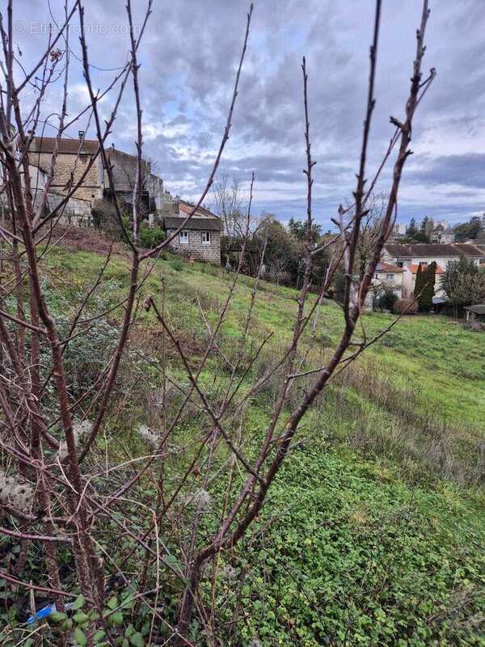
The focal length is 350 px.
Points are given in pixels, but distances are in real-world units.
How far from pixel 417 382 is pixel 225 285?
35.4 feet

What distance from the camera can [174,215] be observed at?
3041 centimetres

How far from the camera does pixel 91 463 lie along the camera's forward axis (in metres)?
2.55

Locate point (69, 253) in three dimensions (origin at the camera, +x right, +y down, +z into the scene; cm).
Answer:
(-636, -258, 1286)

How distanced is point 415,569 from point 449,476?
2226 millimetres

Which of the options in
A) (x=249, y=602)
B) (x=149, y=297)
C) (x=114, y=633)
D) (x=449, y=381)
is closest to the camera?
(x=149, y=297)

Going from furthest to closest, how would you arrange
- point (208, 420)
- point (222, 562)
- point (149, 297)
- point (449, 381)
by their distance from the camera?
point (449, 381)
point (208, 420)
point (222, 562)
point (149, 297)

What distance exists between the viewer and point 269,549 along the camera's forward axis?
282 centimetres

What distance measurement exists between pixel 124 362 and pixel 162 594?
2.89 m

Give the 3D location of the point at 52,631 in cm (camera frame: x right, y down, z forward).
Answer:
(-83, 134, 152)

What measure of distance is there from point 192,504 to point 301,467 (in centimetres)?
199

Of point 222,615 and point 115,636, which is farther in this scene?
point 222,615

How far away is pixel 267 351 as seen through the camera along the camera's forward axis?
25.4 ft

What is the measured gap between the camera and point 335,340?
1223 centimetres

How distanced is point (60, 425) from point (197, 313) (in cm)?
756

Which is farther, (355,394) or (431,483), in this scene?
(355,394)

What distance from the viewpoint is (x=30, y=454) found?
1276mm

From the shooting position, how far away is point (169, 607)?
1.90m

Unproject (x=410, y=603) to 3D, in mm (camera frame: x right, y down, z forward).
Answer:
(1249, 2086, 2600)

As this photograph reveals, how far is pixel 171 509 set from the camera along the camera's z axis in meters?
2.15

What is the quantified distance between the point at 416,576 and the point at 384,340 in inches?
595

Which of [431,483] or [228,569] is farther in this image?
[431,483]

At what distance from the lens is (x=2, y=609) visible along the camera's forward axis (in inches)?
68.9
